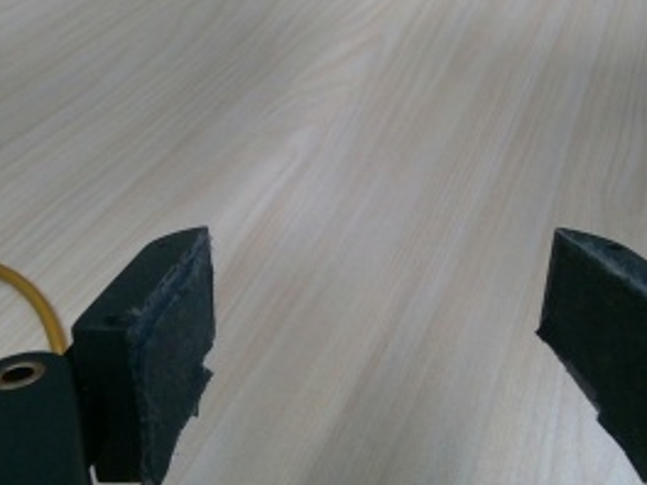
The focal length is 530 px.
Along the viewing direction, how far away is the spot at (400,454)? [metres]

The camera's distance to the spot at (400,454) comes out to 0.180 metres.

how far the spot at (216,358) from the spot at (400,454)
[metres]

distance from the spot at (216,358) to the spot at (400,454) is roughly 0.075 metres

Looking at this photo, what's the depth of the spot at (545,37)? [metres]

The estimated depth of the spot at (545,37) from the camera is 0.348 metres.

